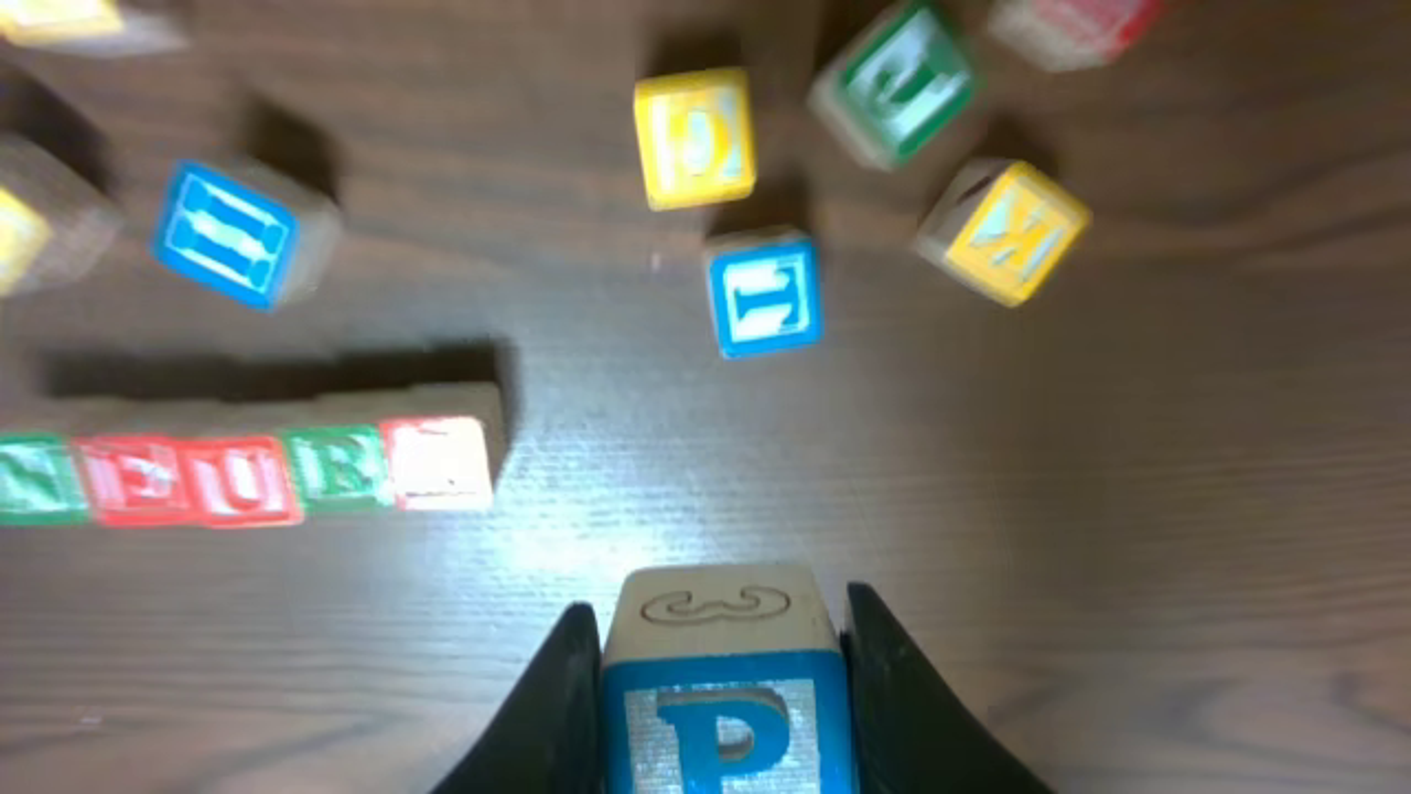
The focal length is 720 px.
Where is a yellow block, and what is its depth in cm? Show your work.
Pixel: (693, 106)
Opposite edges: (687, 73), (705, 202)
Apparent span = sqrt((705 - 687)^2 + (202 - 73)^2) = 130 px
True span ≈ 3.3 cm
Distance = focal length * true span / apparent span = 720 * 3.3 / 130 = 18.3 cm
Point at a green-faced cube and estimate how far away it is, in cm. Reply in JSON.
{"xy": [40, 488], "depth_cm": 21.5}
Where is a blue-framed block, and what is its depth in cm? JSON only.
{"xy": [228, 232], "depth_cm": 19.3}
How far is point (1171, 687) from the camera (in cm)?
31.0
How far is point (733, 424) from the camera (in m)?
0.255
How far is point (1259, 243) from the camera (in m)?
0.245
